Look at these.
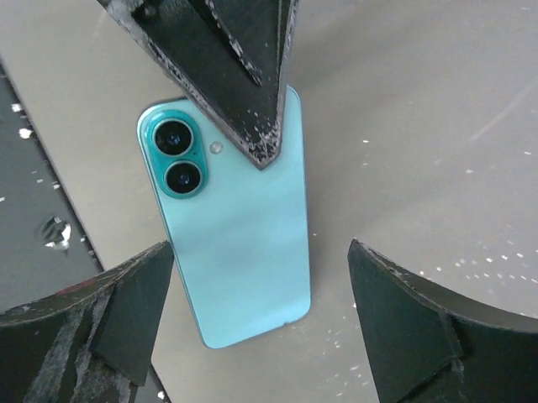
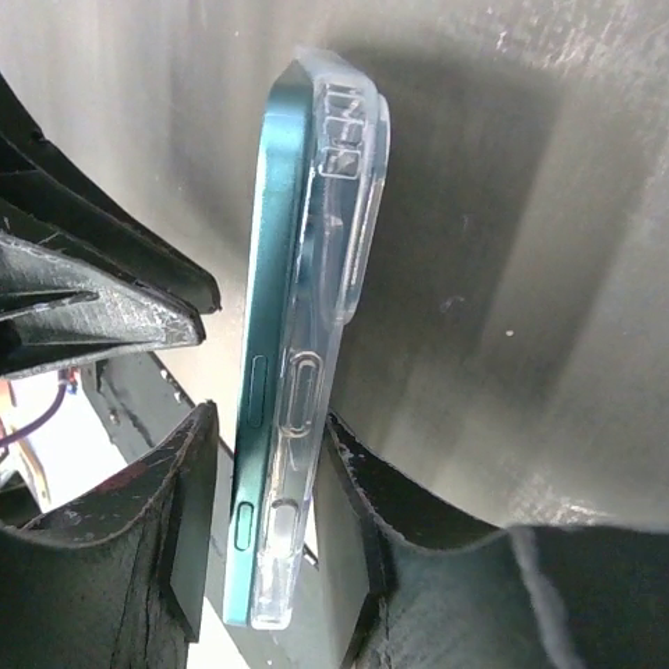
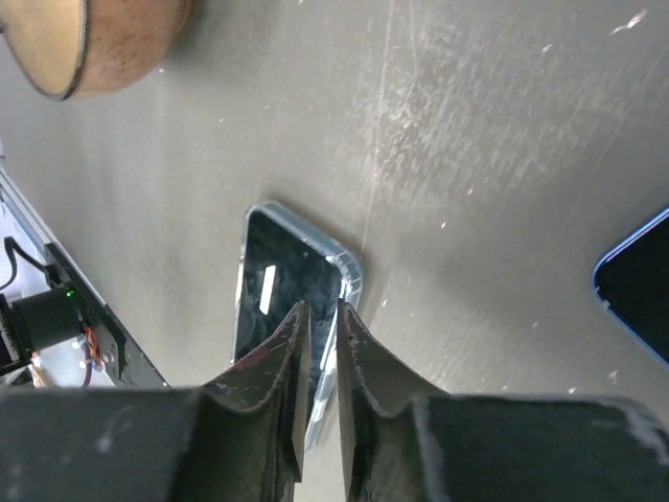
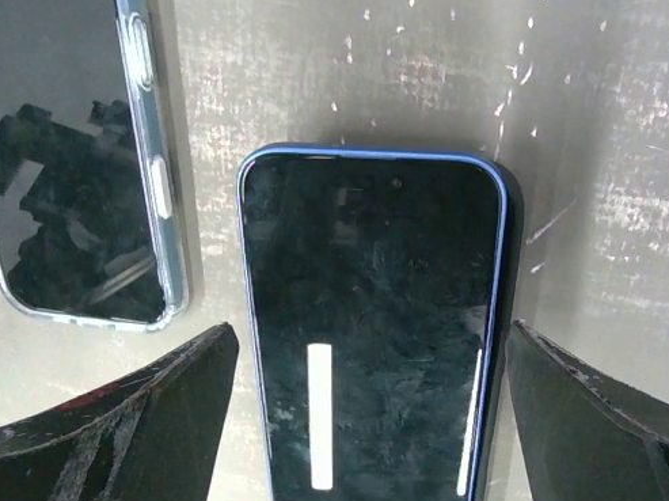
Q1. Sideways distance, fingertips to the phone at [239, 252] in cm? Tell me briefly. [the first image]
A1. 1.1 cm left, approximately.

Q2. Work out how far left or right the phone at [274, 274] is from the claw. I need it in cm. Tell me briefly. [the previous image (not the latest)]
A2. Maybe 2.7 cm left.

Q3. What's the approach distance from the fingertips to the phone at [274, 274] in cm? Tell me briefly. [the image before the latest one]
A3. It's 4.9 cm.

